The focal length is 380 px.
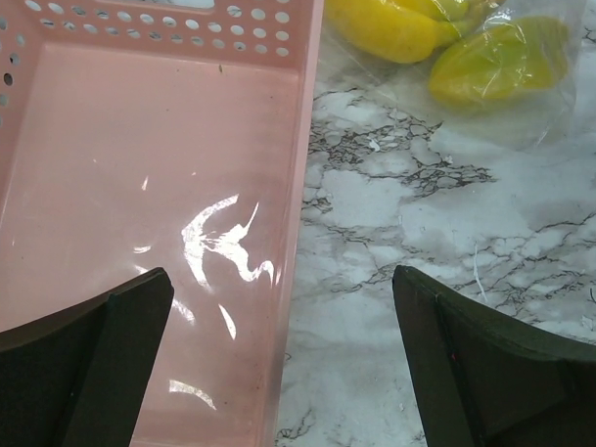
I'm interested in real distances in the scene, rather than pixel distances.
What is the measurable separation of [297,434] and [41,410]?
0.658ft

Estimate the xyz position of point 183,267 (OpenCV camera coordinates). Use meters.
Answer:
(-0.077, 0.030, 0.258)

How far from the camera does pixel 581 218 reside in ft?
0.899

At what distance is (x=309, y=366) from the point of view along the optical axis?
0.249 m

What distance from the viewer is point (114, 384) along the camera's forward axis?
0.336 feet

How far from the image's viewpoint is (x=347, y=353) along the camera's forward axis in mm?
252

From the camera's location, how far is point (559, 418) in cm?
5.8

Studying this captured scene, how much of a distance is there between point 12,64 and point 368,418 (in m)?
0.333

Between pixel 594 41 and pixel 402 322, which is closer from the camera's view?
pixel 402 322

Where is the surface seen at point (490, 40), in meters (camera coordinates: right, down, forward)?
(0.120, -0.113, 0.236)

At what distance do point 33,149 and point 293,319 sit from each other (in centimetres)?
21.7

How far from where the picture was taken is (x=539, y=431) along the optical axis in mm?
63

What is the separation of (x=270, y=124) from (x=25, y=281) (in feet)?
0.644

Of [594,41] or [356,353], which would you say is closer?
[356,353]

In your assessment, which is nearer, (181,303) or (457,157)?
(181,303)

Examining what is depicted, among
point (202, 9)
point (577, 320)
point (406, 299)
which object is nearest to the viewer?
point (406, 299)

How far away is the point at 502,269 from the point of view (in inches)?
10.45

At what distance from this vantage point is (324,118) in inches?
11.09

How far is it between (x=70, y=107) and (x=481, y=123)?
0.302 metres

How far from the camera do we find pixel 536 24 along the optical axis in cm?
24.6

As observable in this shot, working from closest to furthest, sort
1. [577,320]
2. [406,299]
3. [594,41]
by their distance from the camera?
1. [406,299]
2. [577,320]
3. [594,41]

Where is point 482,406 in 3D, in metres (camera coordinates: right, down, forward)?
(0.039, 0.038, 0.079)

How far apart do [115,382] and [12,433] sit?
36 millimetres
